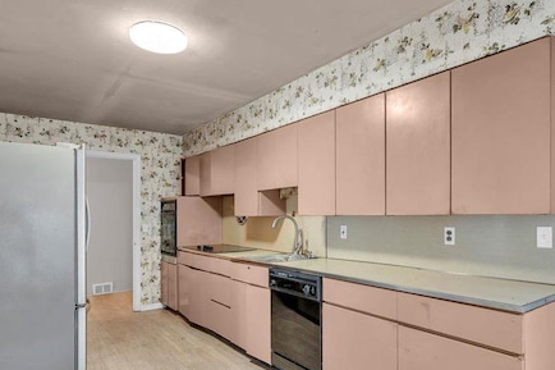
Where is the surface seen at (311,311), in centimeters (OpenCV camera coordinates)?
(24, 88, 259)

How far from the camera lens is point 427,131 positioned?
2.24 m

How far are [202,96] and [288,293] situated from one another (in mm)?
2127

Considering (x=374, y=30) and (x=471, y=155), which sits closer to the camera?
(x=471, y=155)

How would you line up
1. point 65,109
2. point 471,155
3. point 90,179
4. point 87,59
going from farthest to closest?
point 90,179 → point 65,109 → point 87,59 → point 471,155

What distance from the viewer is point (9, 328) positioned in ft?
7.61

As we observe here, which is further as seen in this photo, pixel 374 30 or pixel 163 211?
pixel 163 211

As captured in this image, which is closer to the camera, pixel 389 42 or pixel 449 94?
pixel 449 94

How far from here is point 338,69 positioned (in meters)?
2.98

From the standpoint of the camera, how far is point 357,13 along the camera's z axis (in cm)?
231

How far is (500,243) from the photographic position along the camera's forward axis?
7.06 ft

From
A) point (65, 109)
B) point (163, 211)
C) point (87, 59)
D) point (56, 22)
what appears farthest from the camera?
point (163, 211)

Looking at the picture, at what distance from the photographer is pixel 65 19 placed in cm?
243

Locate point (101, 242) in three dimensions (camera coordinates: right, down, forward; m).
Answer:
(-2.85, 0.96, 6.35)

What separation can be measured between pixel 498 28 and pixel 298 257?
232 cm

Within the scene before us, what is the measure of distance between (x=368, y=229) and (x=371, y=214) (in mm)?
472

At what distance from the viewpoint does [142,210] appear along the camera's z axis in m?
5.27

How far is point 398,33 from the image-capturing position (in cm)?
250

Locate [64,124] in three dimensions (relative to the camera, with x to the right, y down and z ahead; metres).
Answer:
(-2.57, -0.71, 4.88)

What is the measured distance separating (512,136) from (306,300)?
161 cm

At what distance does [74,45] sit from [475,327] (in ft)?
9.73

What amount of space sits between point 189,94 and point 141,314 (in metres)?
2.97

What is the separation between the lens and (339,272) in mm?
2478
